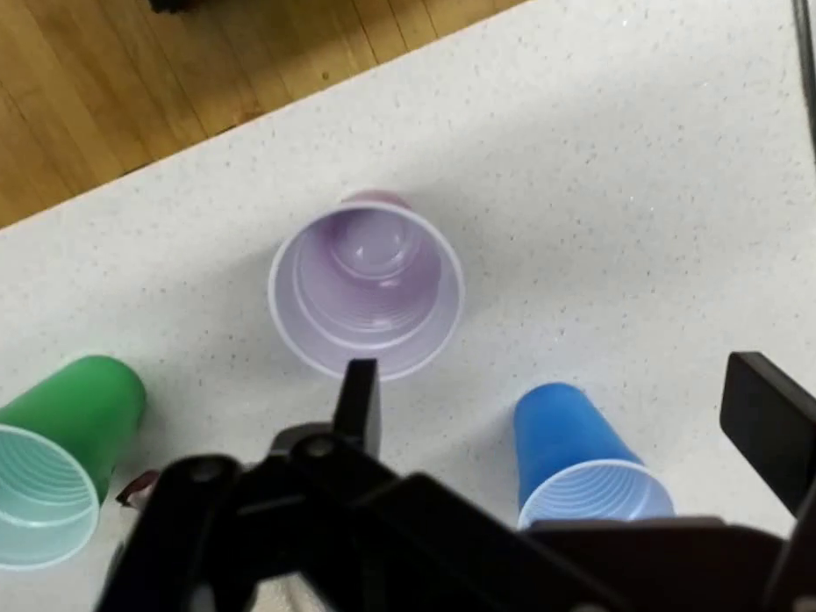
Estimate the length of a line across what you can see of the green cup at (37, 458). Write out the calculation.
Actual size ~ 8.5 cm
Edge pixels: (7, 405), (85, 542)
Apparent size = sqrt((85 - 7)**2 + (542 - 405)**2) = 158 px
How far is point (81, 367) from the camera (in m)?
0.411
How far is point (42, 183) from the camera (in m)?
1.227
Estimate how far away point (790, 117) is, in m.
0.399
